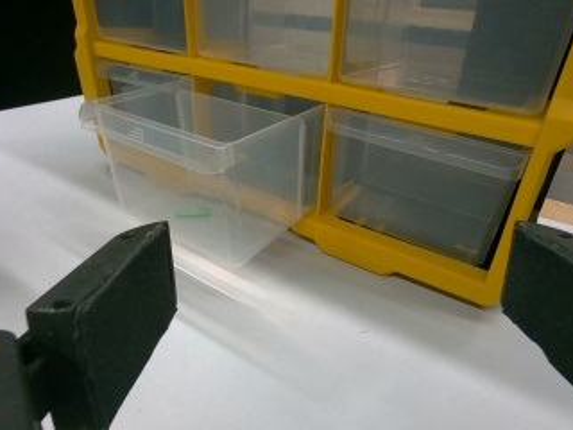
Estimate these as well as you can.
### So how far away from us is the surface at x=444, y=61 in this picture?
It's roughly 20.3 cm from the lens.

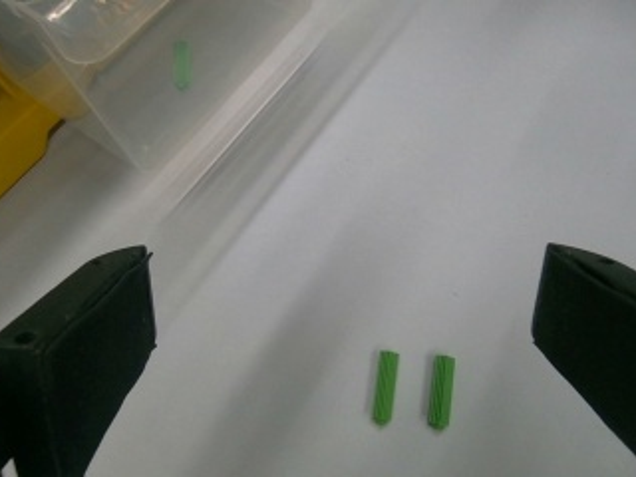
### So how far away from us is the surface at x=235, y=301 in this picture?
It's roughly 17.3 cm from the lens.

